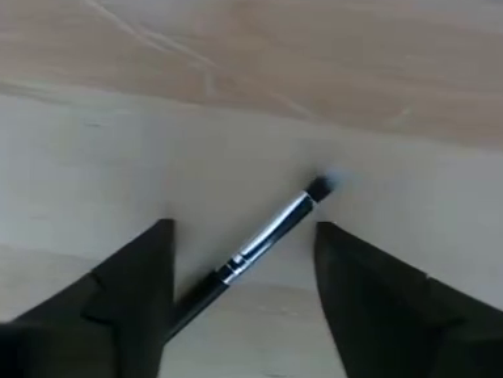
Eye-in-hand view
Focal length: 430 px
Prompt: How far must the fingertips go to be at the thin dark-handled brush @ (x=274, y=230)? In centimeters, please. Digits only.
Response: 0.8

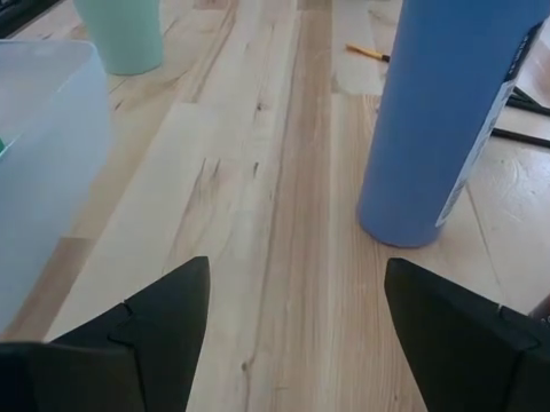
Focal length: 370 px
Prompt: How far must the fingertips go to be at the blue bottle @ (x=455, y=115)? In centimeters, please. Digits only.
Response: 8.3

